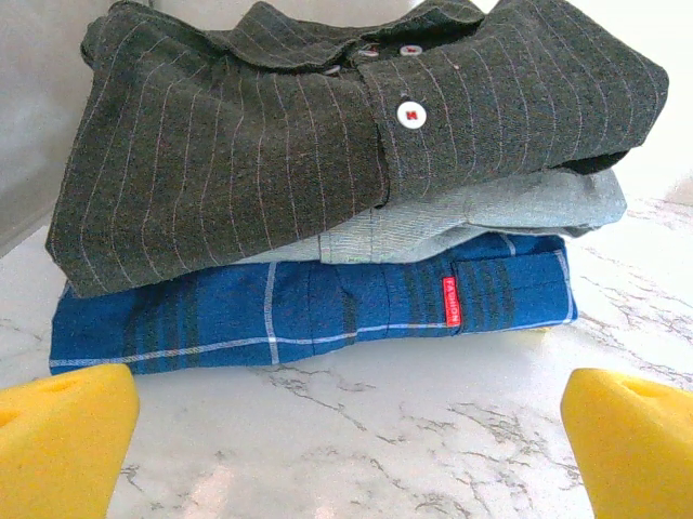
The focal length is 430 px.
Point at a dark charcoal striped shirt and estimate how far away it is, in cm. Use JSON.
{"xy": [325, 141], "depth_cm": 16.6}
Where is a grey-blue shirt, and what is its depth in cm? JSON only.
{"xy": [487, 212], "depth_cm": 20.2}
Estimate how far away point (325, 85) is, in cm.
18.6
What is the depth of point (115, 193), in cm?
16.8
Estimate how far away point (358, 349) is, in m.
0.245
